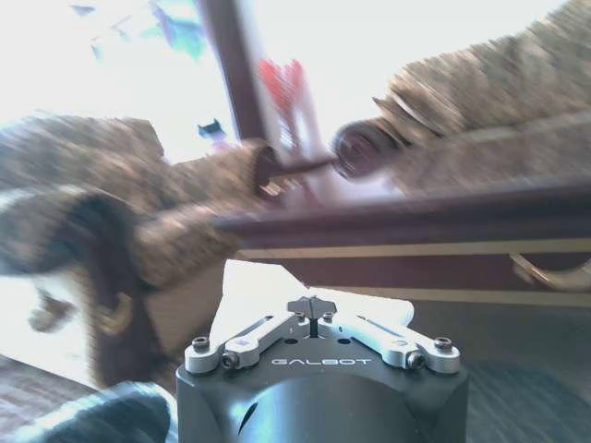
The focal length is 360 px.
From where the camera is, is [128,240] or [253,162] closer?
[128,240]

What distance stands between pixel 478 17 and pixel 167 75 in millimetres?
2398

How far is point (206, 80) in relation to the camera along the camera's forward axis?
2998 millimetres

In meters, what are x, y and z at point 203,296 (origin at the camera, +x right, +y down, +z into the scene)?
(-0.326, 0.275, 1.363)

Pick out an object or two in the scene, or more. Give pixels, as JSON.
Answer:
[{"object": "paper", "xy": [268, 293]}]

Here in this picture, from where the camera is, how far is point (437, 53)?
213.7 centimetres

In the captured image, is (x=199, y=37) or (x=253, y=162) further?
(x=199, y=37)

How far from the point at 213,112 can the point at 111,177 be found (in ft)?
5.697

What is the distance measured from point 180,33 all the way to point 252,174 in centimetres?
199.2

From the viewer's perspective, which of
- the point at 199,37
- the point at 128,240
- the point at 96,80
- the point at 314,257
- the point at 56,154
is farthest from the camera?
the point at 96,80

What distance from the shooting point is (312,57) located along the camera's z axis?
9.170ft

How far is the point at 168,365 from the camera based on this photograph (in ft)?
3.912

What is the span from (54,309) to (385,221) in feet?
2.694

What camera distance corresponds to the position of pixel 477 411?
779mm

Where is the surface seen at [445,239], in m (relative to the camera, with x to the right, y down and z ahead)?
(0.271, 0.027, 0.626)

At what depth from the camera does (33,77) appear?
318.8 cm

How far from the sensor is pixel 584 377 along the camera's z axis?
31.58 inches

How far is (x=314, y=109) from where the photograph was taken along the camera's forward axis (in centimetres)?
291.6
